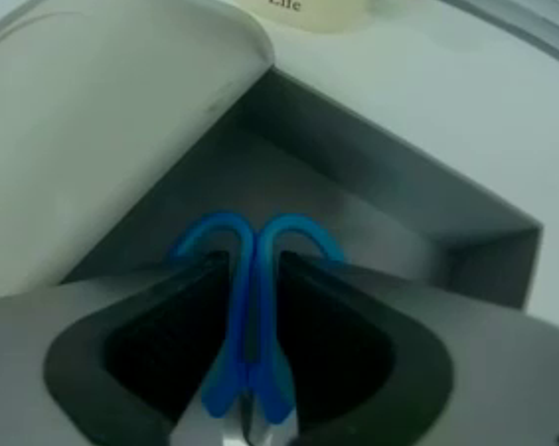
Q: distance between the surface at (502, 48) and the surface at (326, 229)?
0.23 metres
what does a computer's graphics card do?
it handles the work of drawing images and video for the screen.
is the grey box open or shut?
it's open at the top, so you can see inside it.
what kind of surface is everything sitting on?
a plain white surface
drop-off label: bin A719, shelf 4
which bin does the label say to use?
bin A719
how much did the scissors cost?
i can't tell the price from a photo.
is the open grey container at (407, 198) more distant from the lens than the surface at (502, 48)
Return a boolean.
false
